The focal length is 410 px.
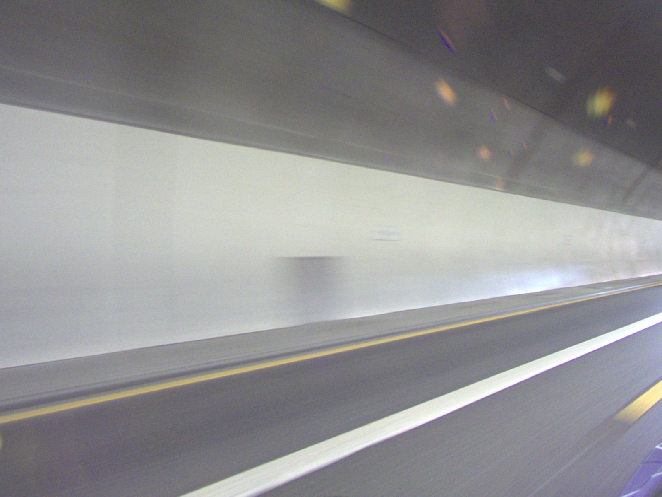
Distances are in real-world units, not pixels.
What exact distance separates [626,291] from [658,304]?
291 centimetres

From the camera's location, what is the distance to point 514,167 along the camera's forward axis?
1164cm

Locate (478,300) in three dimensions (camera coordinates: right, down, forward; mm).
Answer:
(3891, 1324, 10810)

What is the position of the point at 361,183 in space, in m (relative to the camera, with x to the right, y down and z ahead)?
(0.65, -1.31, 8.50)

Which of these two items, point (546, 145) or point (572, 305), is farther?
point (546, 145)

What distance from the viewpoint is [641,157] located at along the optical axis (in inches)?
637

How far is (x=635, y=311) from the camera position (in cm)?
935

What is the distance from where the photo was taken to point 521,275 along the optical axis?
12.9m

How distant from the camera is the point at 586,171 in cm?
1436

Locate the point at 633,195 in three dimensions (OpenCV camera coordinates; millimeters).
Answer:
(13693, -2323, 18320)

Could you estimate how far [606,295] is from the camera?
12.5 meters

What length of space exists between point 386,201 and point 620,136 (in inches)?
405

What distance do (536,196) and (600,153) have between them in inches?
127

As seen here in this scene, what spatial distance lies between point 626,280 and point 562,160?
8091mm

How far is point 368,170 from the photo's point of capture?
27.9ft

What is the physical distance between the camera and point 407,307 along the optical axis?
30.6 ft

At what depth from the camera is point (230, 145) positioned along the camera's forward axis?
6584mm

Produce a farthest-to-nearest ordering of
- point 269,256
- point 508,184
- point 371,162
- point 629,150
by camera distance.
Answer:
point 629,150
point 508,184
point 371,162
point 269,256

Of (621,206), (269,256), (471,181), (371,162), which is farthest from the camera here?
(621,206)

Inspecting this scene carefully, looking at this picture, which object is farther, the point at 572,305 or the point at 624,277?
the point at 624,277

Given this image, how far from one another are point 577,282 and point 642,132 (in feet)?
18.7

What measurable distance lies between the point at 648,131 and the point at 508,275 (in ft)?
27.3
